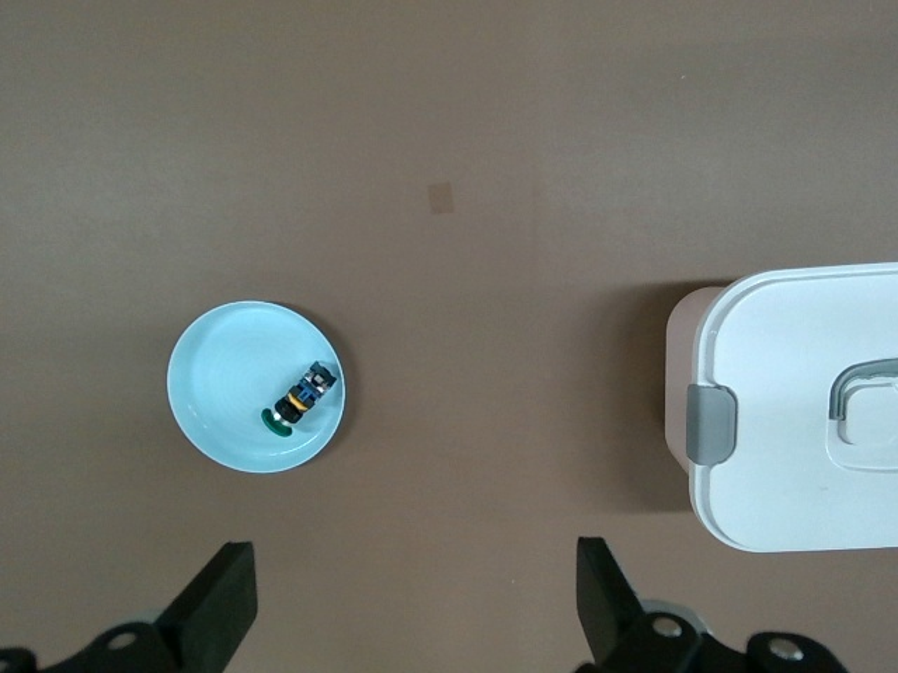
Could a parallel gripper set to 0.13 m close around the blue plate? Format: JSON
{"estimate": false}
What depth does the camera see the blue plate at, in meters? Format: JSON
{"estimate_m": 0.575}
